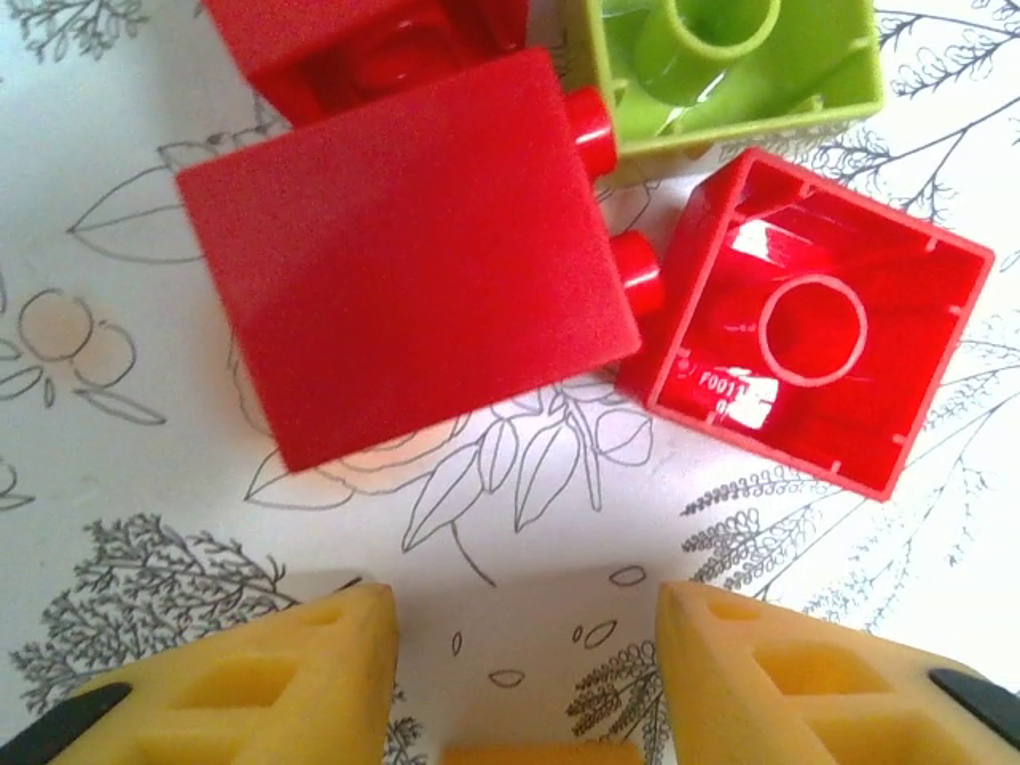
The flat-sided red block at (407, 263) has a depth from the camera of 60 millimeters.
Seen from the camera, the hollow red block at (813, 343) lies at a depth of 77 millimeters.
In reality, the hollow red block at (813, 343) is 34 millimeters wide.
